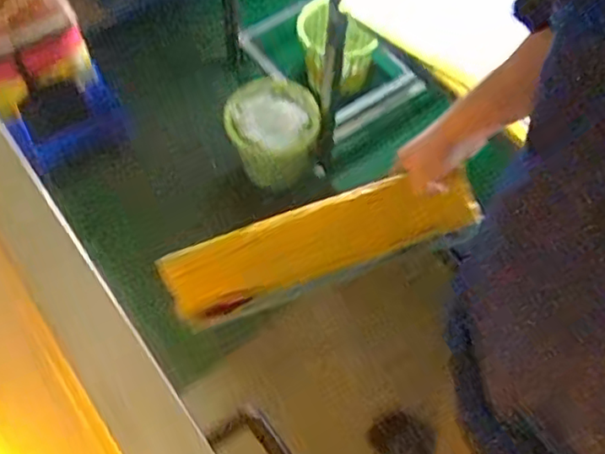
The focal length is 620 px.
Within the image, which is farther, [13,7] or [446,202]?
[13,7]

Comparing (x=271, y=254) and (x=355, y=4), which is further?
(x=355, y=4)

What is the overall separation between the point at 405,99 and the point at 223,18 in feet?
2.062

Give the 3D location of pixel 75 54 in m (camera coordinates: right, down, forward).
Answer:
(-0.596, -0.453, 1.629)

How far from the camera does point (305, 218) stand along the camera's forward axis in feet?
2.526

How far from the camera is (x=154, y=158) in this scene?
2.029 metres

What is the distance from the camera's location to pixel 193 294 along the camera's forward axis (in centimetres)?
79.8

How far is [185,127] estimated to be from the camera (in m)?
2.039

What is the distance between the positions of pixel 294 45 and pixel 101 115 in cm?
72.1

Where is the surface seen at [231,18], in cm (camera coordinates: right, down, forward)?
(-22.5, -66.0, 197.2)

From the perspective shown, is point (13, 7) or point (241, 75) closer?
point (13, 7)

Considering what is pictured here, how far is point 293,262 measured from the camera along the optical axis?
2.605 feet

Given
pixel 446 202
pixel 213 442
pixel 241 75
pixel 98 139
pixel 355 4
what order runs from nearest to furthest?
pixel 213 442 → pixel 446 202 → pixel 355 4 → pixel 98 139 → pixel 241 75

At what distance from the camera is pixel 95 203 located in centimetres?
194.3

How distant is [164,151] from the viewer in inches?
80.52

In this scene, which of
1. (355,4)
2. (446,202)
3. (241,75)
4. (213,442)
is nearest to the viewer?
(213,442)

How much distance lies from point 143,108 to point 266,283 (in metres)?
1.282

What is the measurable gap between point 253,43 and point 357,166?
0.545 m

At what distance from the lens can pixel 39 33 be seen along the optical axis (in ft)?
4.928

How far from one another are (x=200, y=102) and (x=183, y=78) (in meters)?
0.103

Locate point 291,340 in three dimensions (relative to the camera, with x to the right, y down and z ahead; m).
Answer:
(-0.014, 0.150, 0.822)

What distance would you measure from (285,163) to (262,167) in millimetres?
68

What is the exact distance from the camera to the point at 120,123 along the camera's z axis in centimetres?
190.0
